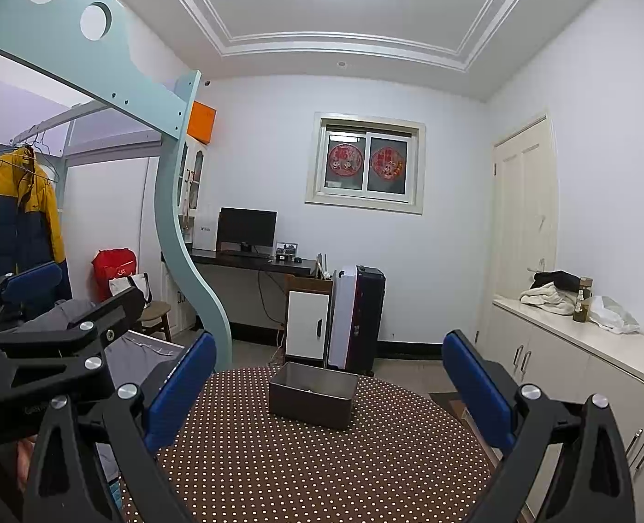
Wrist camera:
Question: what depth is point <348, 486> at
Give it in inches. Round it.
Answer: Approximately 11 inches.

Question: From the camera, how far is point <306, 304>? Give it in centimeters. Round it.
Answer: Maybe 182 centimeters.

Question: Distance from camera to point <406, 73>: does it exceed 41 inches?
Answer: Yes.

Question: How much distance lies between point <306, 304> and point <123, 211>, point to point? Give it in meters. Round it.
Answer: About 1.47 meters.

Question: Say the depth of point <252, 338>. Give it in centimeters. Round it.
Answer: Around 245 centimeters.

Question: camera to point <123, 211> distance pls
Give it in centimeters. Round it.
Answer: Estimated at 166 centimeters.

